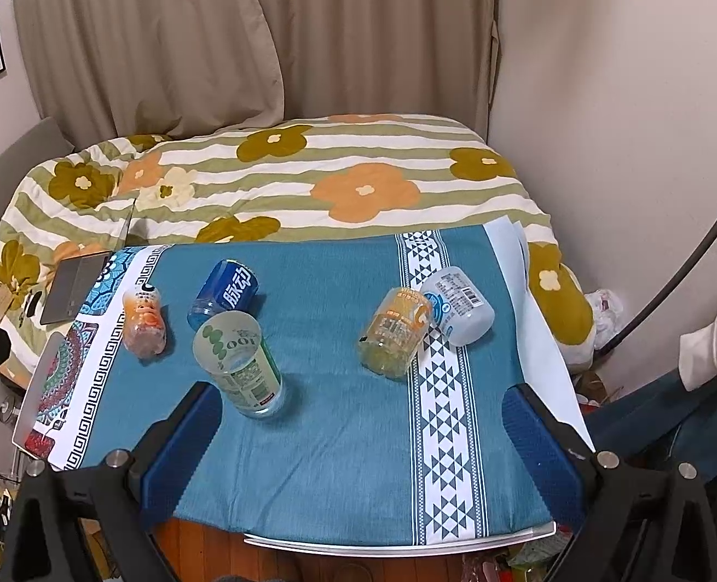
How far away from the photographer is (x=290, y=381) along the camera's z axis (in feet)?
1.16

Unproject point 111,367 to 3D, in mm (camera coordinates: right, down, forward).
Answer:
(-338, 105, 360)

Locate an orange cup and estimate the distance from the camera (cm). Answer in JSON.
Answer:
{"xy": [142, 320], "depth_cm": 34.1}

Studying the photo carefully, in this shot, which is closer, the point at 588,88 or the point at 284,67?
the point at 588,88

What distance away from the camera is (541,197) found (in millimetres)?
1010

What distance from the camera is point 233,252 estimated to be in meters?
0.49

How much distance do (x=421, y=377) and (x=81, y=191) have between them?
1.37m

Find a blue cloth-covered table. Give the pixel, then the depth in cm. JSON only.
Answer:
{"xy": [347, 438], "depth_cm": 31.1}

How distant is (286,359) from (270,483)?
0.469 feet

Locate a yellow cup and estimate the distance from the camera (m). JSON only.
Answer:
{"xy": [394, 331], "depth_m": 0.324}

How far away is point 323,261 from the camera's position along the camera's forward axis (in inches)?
18.64

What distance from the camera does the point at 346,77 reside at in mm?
1255

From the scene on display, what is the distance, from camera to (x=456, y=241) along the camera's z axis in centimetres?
49.1

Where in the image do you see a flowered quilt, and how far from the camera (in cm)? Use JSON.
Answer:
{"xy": [276, 175], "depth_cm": 97.0}

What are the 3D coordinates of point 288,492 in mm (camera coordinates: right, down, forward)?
(-67, 191, 273)

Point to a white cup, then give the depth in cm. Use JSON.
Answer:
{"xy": [459, 303], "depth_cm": 34.3}

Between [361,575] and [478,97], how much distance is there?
6.052 ft

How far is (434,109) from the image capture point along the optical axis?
54.20 inches

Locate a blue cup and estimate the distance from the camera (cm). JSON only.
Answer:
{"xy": [224, 292], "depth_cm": 36.4}

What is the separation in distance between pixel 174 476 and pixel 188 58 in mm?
1559

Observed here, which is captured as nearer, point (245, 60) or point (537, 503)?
point (537, 503)

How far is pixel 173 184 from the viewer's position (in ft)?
3.32

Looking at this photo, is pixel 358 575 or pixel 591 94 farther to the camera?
pixel 358 575
